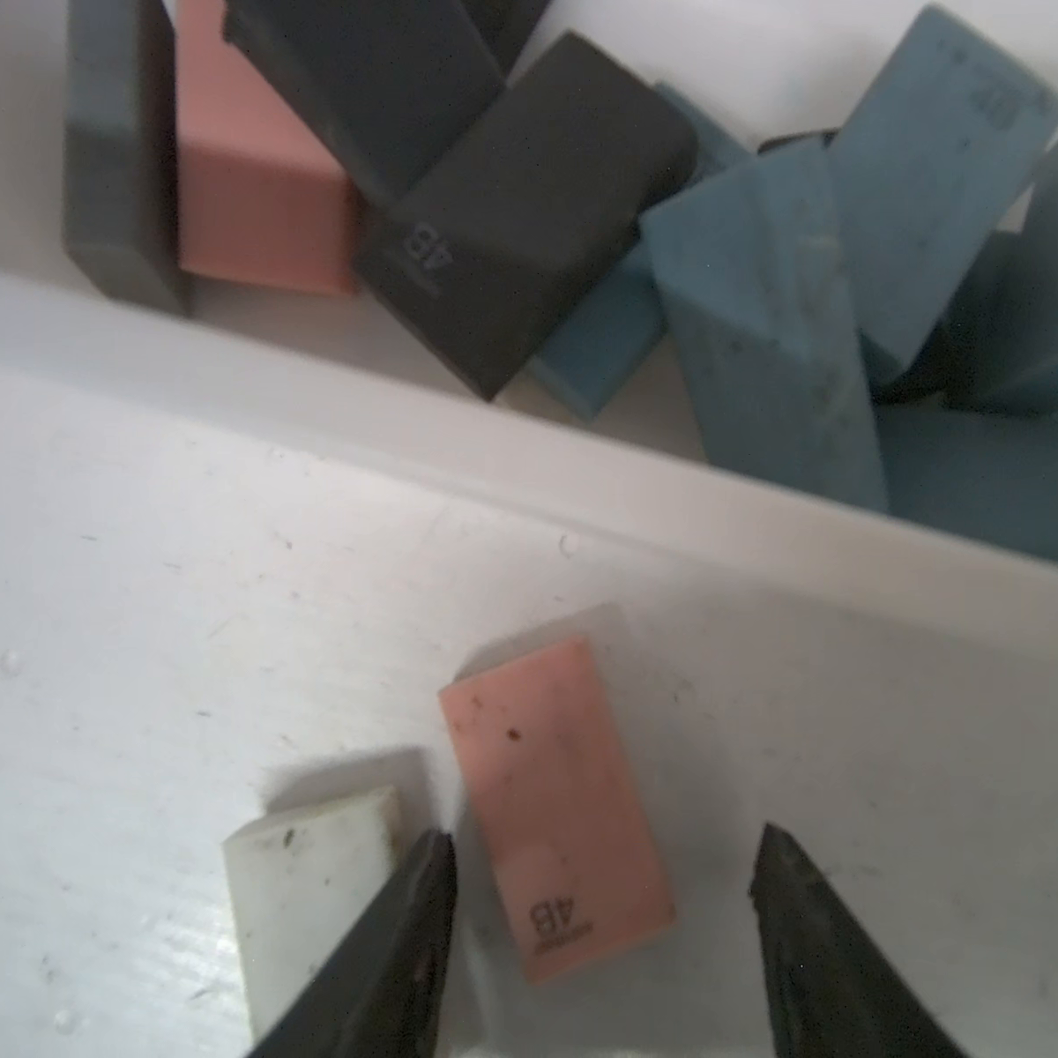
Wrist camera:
The width across the pink eraser near (558, 807) works out to 0.025 m.
The white eraser near (319, 899) is at a depth of 0.091 m.
Along the camera's viewing axis, the pink eraser near (558, 807) is 0.093 m out.
